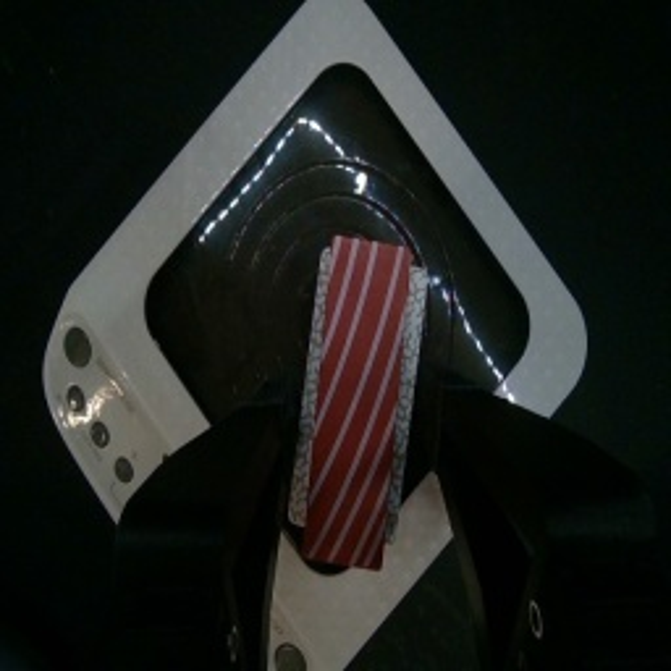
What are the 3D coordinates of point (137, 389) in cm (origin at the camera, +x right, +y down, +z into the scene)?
(-7.9, 1.6, 16.1)

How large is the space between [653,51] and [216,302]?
199 mm

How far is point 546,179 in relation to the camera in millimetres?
170

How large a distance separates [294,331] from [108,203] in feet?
0.296

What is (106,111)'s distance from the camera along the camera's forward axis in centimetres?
17.5

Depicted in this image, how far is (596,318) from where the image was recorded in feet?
0.548

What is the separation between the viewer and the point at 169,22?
0.176 m

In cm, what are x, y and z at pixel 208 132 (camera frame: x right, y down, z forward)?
(-5.1, -6.0, 16.3)

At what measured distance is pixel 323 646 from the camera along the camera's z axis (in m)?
0.156

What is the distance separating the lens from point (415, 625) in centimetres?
16.4

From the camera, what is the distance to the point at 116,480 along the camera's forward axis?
16.3cm

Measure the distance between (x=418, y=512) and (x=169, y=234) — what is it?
0.126m

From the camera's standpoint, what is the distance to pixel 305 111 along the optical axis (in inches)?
6.58

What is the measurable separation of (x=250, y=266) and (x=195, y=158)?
0.126 feet
